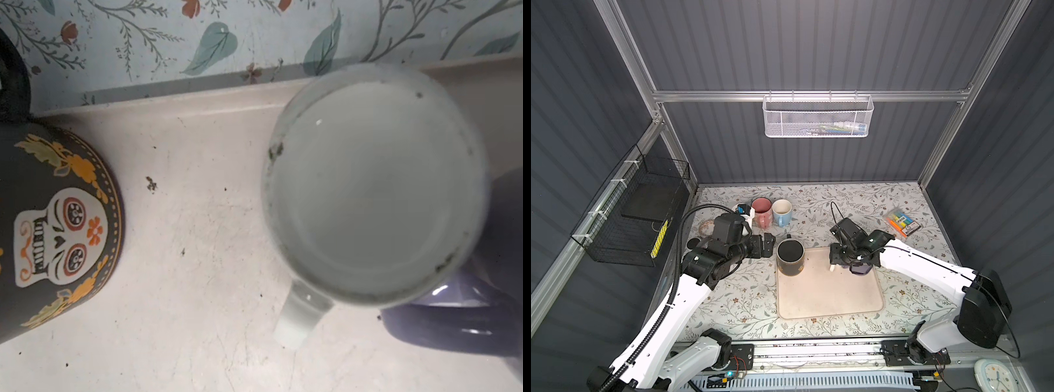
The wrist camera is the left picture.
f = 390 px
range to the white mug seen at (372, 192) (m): 0.095
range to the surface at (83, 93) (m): 0.237
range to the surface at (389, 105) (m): 0.092
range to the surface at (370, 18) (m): 0.194
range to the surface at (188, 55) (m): 0.219
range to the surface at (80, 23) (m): 0.236
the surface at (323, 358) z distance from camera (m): 0.203
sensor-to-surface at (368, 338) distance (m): 0.197
